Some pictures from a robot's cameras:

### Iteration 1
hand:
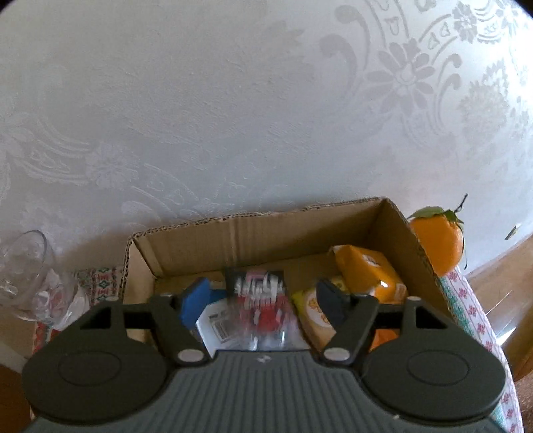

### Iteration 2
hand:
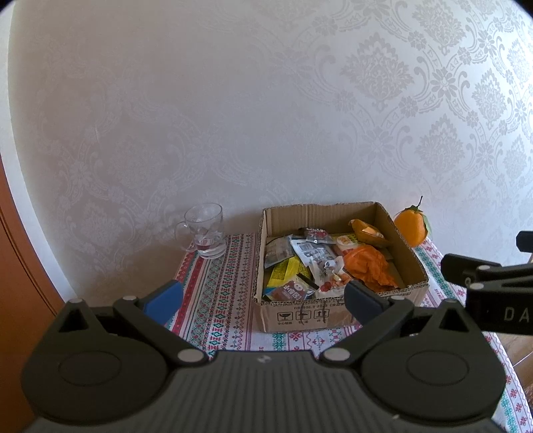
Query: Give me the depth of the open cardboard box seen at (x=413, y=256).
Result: It's roughly 34.6 cm from the lens.
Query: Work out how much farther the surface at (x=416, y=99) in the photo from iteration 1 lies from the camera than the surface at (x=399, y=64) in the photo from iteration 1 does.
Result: Something like 2.7 cm.
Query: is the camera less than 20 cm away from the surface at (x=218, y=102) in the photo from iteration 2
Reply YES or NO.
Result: NO
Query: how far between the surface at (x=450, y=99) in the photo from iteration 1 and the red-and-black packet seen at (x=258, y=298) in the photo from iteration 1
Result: Approximately 28.8 cm.
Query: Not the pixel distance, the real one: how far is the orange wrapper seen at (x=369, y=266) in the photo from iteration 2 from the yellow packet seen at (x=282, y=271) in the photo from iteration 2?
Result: My estimate is 14.4 cm.
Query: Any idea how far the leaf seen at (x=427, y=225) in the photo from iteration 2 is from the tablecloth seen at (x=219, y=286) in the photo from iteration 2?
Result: Around 43.8 cm, point to point.
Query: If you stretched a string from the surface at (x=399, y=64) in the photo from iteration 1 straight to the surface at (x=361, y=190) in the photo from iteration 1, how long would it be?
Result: 14.1 cm or so.
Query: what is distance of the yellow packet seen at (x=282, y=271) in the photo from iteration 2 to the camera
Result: It's roughly 40.7 cm from the lens.
